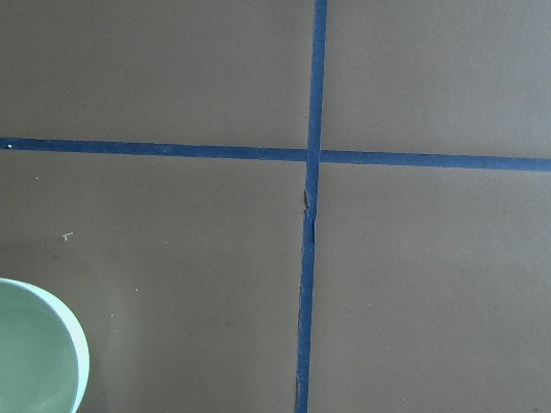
Estimate how far from the lens pixel x=287, y=136 is. In centimeters, please. Tell me briefly. Around 38.9 centimetres.
How far do you reckon pixel x=174, y=323 is from pixel x=197, y=111, in centimeters? Tell me briefly. Around 17.5 centimetres, point to point.
pixel x=149, y=149 further than 30 centimetres from cam yes
I'd like the distance from the camera to pixel x=468, y=53. In centimeters, please. Tell me briefly. The camera is 38.4 centimetres from pixel x=468, y=53.
How far from pixel x=69, y=183 is pixel x=468, y=53, in centimeters? Tell me briefly. Around 34.4 centimetres, point to point.
